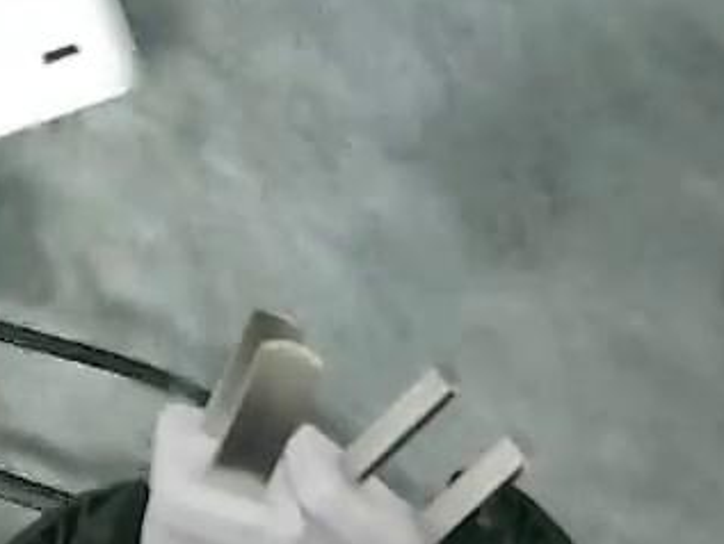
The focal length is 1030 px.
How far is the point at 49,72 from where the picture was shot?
6.57 inches

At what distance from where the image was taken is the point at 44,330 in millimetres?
202

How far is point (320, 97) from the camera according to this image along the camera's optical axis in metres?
0.194

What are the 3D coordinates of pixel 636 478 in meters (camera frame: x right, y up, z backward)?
(0.058, -0.044, -0.221)

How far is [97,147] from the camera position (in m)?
0.194

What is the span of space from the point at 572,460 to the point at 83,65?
0.126 metres

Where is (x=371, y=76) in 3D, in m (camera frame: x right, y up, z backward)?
(0.002, 0.036, -0.194)

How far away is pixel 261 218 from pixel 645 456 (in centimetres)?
9.5

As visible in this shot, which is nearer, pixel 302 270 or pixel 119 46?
pixel 119 46

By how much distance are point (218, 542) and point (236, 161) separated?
0.101 meters

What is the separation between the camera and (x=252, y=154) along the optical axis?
196mm

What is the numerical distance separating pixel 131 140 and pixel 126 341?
0.131ft

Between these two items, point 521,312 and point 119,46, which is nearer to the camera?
point 119,46

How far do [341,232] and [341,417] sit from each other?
0.039 m

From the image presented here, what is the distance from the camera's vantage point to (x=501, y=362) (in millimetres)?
211

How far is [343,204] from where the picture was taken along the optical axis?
200 mm

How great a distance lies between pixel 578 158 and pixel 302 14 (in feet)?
0.192

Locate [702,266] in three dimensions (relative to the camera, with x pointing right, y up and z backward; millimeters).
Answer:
(67, 1, -209)

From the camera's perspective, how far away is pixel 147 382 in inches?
8.03

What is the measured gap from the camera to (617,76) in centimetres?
19.8
